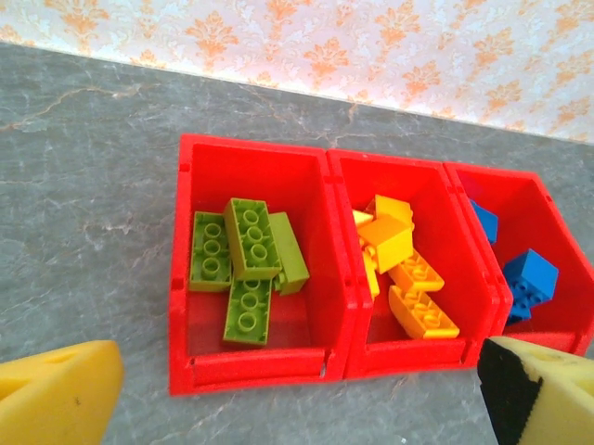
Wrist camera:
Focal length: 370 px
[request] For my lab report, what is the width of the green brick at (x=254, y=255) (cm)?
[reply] Approximately 3.6cm.
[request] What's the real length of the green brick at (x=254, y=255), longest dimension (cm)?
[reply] Approximately 6.8cm.
